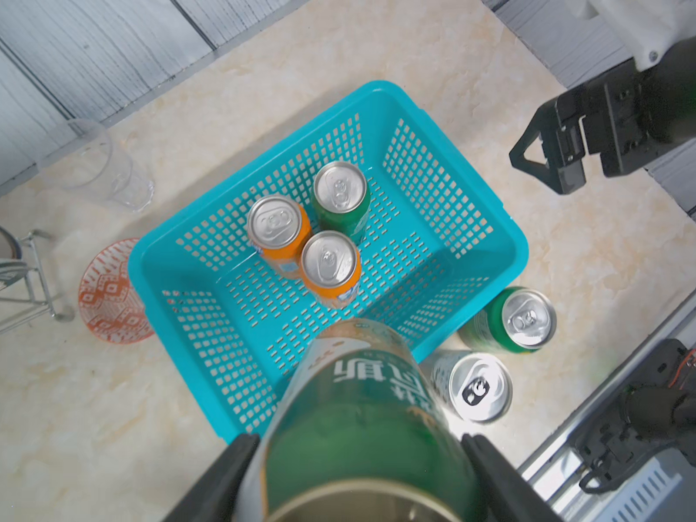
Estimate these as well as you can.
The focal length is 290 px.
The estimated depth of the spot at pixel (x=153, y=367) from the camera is 14.6 inches.
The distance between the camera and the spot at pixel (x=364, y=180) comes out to 12.1 inches.
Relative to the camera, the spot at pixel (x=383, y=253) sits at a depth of 15.9 inches.
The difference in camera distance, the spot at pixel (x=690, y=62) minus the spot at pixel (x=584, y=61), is -12.1 inches.
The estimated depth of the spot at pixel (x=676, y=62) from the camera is 6.9 inches.
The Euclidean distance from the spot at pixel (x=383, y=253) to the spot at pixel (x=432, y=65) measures 12.1 inches.
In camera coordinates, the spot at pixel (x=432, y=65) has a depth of 19.0 inches.
